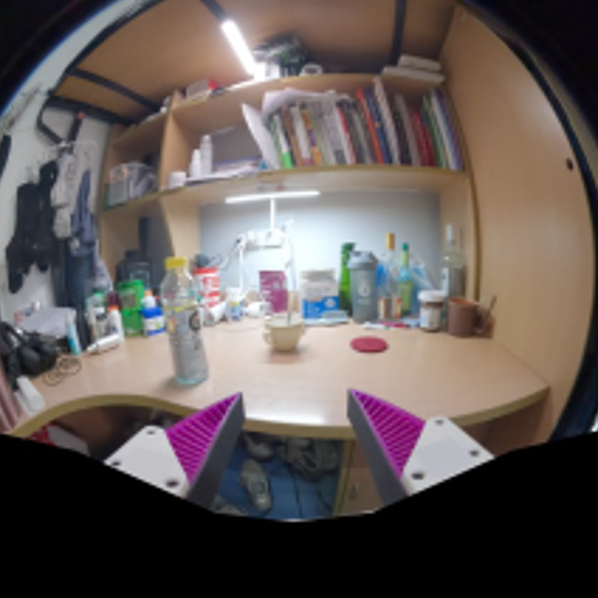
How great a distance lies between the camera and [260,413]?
363 millimetres

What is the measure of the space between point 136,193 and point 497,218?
1164 millimetres

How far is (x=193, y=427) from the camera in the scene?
9.9 cm

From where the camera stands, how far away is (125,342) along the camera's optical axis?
0.62 m

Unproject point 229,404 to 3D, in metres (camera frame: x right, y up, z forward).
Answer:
(-0.039, -0.060, 0.126)

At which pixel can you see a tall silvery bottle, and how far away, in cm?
(184, 337), 39.9 cm

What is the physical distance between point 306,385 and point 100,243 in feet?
3.10

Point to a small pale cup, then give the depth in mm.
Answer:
(283, 334), 554 mm

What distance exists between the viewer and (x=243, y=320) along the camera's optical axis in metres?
0.85

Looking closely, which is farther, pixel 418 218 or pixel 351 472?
pixel 418 218

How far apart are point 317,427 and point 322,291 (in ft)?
1.70

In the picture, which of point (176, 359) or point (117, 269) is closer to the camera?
point (176, 359)

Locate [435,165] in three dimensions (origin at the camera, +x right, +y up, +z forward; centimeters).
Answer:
(40.2, 39.0, 55.6)

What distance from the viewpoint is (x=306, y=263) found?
1.00 metres

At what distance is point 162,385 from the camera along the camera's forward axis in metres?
0.42

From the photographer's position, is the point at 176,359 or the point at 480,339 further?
the point at 480,339

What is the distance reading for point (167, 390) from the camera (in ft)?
1.31

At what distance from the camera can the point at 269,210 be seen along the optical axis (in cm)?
92.8

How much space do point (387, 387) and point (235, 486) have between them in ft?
2.95
